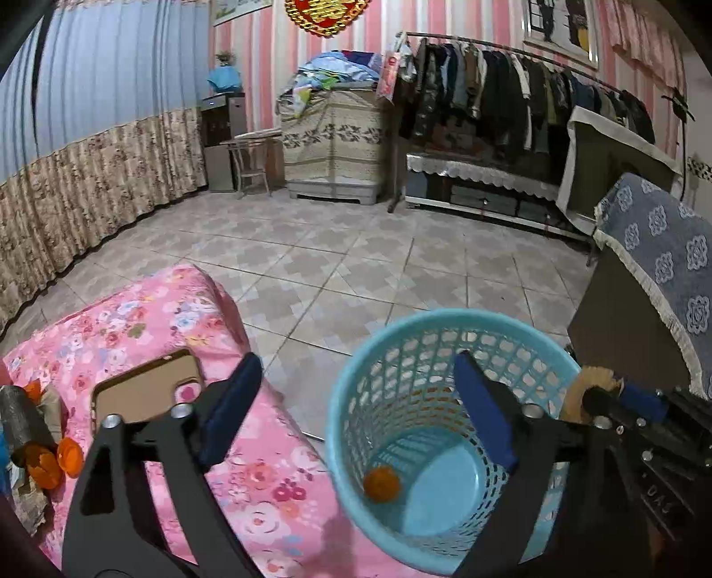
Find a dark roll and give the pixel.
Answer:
(20, 418)

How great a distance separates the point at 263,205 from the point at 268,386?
2.014 m

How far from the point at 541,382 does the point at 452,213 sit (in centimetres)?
185.5

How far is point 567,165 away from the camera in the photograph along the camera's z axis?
1.230 m

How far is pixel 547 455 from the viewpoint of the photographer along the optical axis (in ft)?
0.154

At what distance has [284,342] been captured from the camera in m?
0.890

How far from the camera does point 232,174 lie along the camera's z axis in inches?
92.51

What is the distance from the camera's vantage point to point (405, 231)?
5.268 ft

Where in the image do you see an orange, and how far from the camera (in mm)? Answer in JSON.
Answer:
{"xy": [382, 483], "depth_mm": 265}

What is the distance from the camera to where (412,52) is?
127.5 centimetres

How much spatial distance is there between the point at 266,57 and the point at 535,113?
7.663 feet

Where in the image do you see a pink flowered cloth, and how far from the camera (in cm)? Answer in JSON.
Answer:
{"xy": [147, 320], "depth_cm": 27.6}

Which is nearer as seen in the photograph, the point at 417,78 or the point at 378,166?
the point at 417,78

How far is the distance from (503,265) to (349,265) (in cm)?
81.4

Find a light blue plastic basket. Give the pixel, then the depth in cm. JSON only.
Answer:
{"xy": [356, 383], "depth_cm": 20.9}

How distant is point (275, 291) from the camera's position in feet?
3.666

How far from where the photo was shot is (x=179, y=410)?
0.064 m

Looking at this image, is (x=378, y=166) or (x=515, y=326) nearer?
(x=515, y=326)

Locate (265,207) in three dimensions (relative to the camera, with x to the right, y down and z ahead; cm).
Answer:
(-68.9, -57.7, 197.2)

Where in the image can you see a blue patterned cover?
[659,276]

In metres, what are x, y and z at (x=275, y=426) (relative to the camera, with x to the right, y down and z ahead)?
(-0.065, 0.115, 0.193)

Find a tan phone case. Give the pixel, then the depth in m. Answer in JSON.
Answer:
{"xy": [143, 387], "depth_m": 0.199}

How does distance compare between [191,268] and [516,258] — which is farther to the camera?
[516,258]
